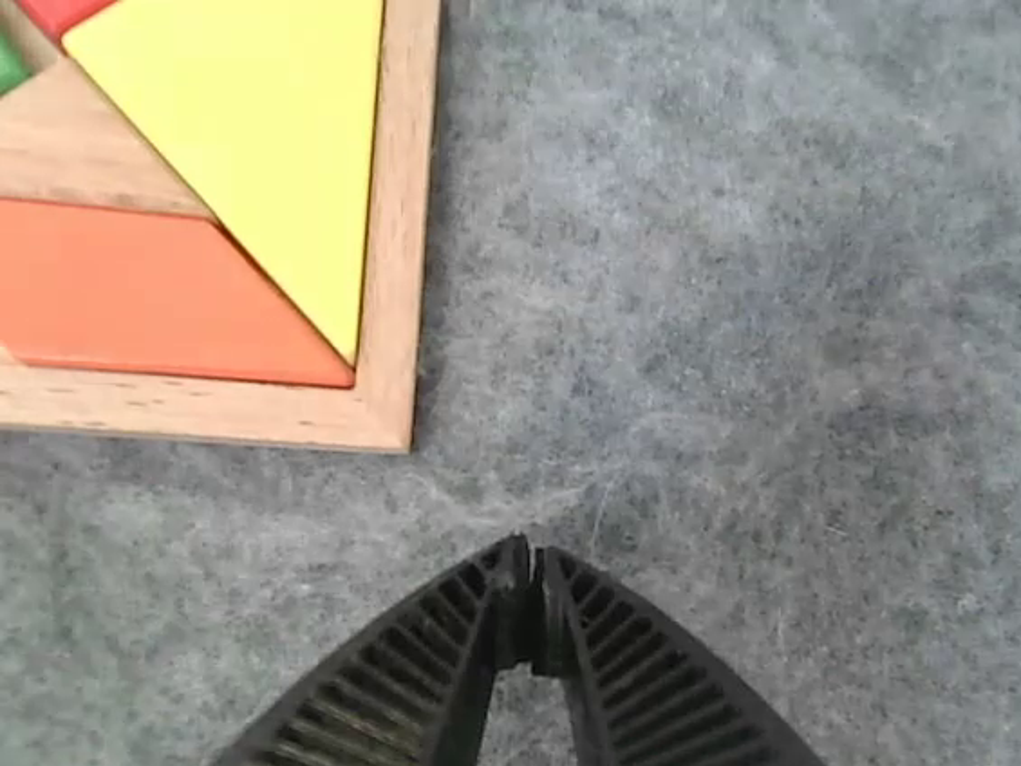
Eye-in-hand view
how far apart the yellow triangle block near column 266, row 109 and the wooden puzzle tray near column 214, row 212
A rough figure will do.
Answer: 20 mm
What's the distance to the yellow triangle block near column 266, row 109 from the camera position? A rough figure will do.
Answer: 139 mm
